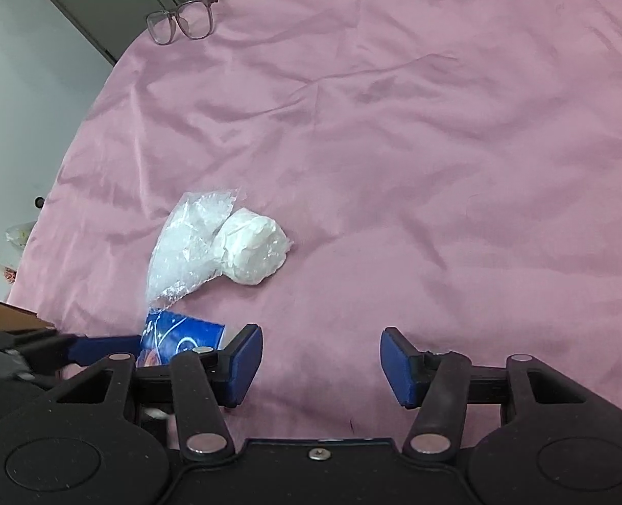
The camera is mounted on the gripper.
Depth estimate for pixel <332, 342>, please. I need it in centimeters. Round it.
Approximately 19 centimeters
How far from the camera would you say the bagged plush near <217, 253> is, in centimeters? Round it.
Approximately 22 centimeters
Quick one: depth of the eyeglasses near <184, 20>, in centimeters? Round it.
Approximately 40 centimeters
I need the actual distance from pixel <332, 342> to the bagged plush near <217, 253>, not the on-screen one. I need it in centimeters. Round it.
Approximately 9 centimeters
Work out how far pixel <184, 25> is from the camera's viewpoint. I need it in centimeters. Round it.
Approximately 40 centimeters
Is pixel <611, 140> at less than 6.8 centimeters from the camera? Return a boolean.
False
